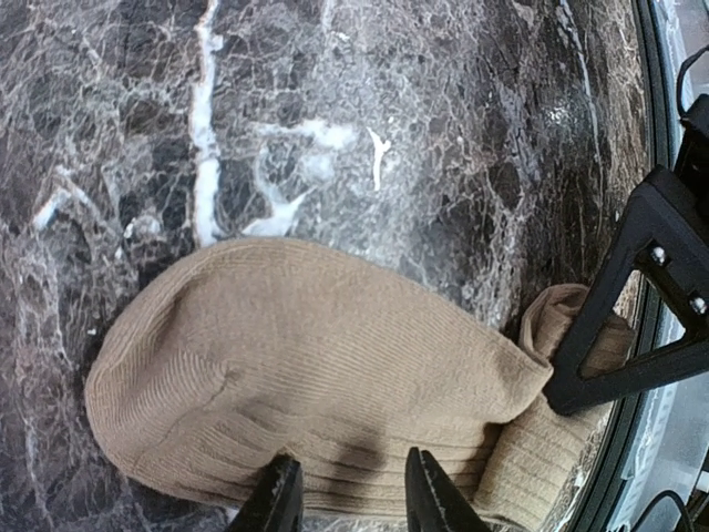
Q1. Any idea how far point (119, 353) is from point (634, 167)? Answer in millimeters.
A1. about 244mm

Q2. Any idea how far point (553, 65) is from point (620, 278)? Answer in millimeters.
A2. about 98mm

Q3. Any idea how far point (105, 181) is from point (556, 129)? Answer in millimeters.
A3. about 159mm

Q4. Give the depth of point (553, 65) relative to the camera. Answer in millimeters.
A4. about 134mm

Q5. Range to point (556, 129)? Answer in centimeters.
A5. about 13.4cm

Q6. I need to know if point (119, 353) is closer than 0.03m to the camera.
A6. nope

